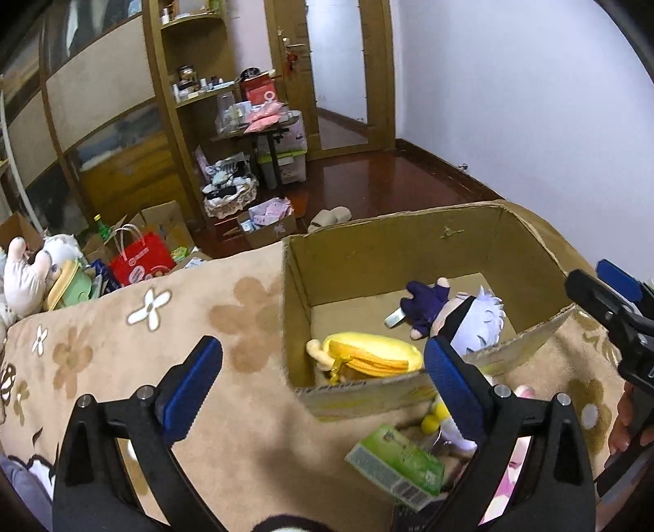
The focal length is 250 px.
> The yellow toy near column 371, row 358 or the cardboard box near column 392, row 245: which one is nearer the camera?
the yellow toy
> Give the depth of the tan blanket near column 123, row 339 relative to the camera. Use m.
~0.283 metres
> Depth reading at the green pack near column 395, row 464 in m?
~0.129 metres
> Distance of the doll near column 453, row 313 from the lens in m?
~0.208 metres
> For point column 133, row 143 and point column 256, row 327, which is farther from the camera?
point column 133, row 143
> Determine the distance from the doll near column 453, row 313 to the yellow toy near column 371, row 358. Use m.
~0.091 metres
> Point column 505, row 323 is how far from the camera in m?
~0.238 metres
